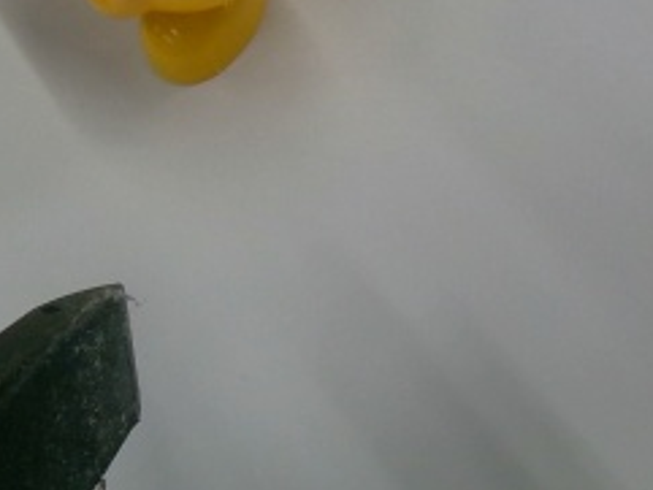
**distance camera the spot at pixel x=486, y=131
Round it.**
17 cm.

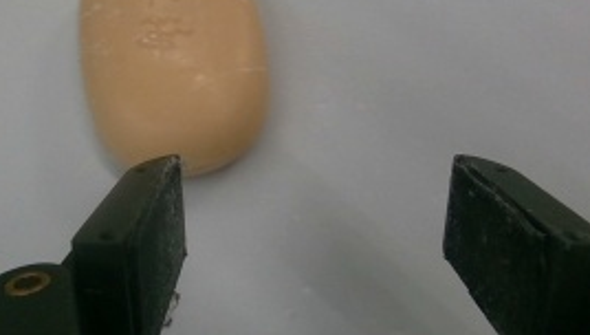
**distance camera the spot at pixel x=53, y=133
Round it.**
16 cm.

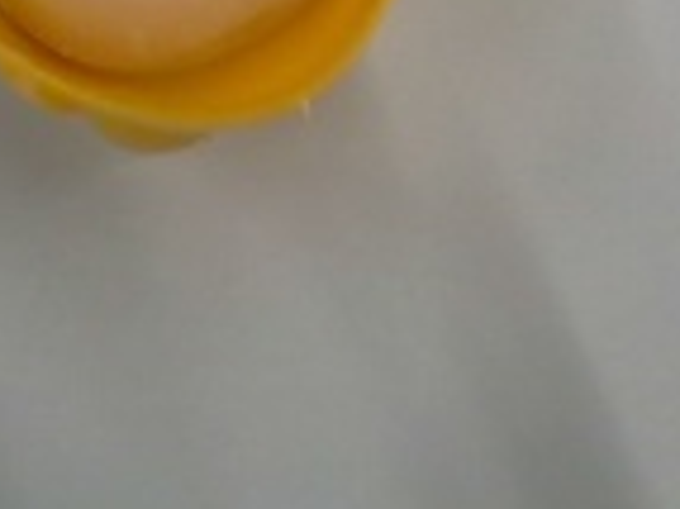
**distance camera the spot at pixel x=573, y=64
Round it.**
17 cm.

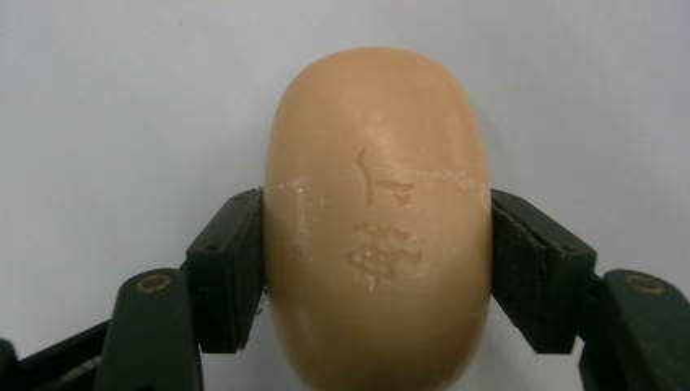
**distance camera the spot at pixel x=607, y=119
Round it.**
12 cm.

